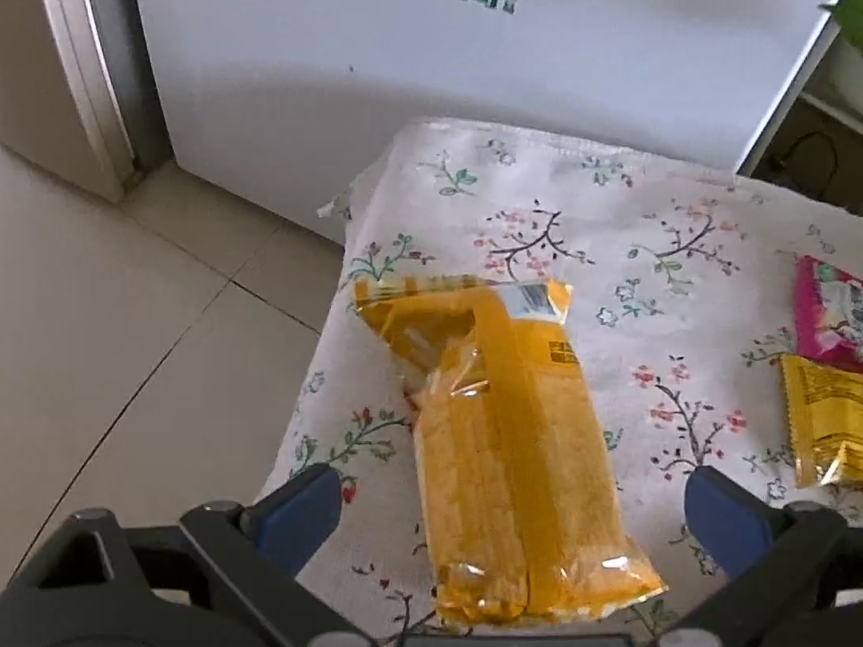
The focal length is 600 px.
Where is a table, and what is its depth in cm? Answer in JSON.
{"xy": [602, 211], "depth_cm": 29.7}
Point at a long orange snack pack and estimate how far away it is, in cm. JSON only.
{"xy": [514, 434], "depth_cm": 17.1}
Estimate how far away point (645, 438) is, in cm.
22.7
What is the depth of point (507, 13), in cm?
30.4
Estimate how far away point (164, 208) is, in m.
0.581
